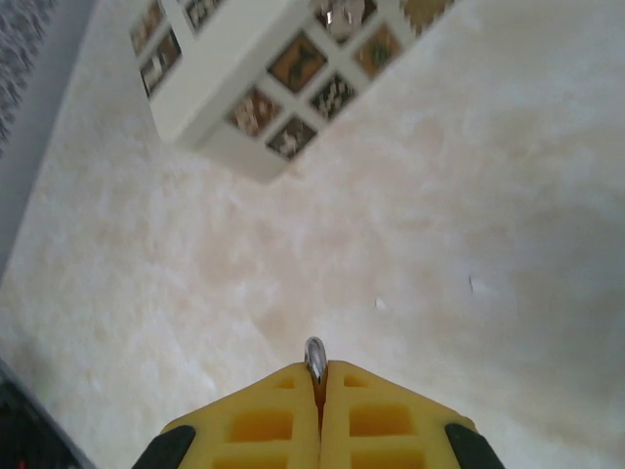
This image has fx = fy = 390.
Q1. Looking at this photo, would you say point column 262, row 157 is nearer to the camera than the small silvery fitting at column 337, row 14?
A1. no

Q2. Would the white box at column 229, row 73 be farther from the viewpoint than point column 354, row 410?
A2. yes

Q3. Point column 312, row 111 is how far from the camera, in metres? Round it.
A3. 0.24 metres

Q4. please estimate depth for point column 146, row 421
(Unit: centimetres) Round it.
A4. 30 centimetres

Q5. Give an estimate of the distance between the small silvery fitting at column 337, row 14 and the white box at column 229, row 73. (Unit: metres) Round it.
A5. 0.06 metres

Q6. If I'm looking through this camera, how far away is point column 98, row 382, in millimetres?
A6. 356 millimetres

